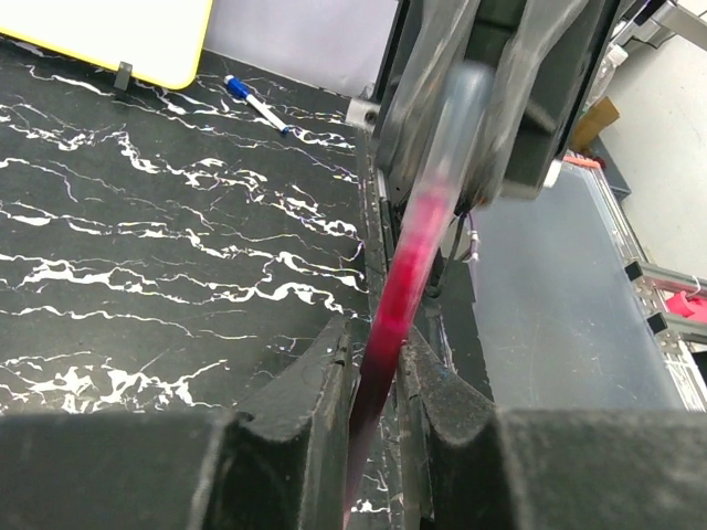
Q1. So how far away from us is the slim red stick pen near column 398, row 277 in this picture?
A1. around 10.7 cm

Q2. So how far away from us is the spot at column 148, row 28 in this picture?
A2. around 55.6 cm

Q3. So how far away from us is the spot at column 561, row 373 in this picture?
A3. around 63.0 cm

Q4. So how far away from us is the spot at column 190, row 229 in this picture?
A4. around 51.2 cm

